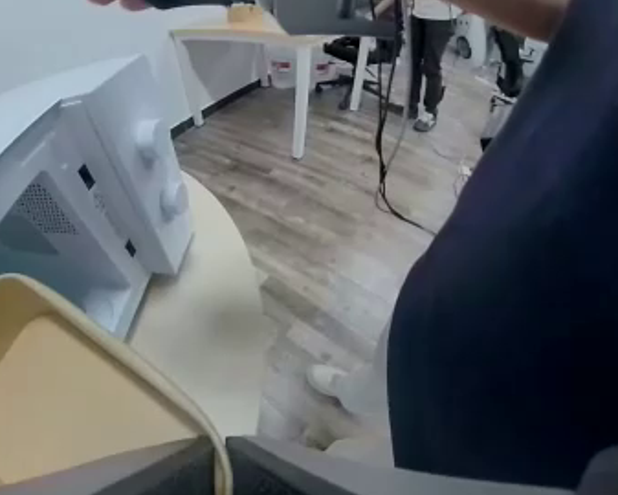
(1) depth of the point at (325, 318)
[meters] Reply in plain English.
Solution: The z-distance from the camera to the point at (325, 318) is 1.157 m.
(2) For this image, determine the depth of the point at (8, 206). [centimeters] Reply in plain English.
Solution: The distance between the lens and the point at (8, 206) is 11.4 cm.
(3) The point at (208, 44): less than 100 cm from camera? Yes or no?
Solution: No.
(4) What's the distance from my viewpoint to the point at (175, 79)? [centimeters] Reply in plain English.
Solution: In this image, the depth of the point at (175, 79) is roughly 176.6 cm.
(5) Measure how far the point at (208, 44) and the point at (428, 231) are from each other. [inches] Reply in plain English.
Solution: The Euclidean distance from the point at (208, 44) to the point at (428, 231) measures 79.4 in.
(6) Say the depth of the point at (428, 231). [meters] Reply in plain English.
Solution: In this image, the depth of the point at (428, 231) is roughly 1.589 m.
